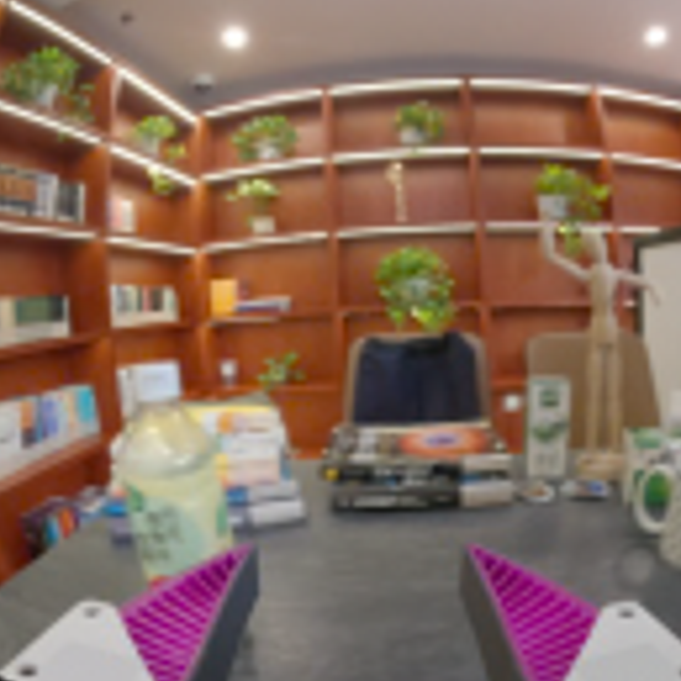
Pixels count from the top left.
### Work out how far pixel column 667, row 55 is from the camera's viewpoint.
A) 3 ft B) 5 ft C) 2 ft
B

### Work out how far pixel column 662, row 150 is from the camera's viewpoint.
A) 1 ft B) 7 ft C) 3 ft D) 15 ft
B

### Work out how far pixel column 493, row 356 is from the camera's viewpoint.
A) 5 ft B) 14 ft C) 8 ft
C

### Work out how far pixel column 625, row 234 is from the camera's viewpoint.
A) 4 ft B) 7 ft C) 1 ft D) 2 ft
B

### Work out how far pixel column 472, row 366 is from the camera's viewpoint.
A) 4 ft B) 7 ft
A

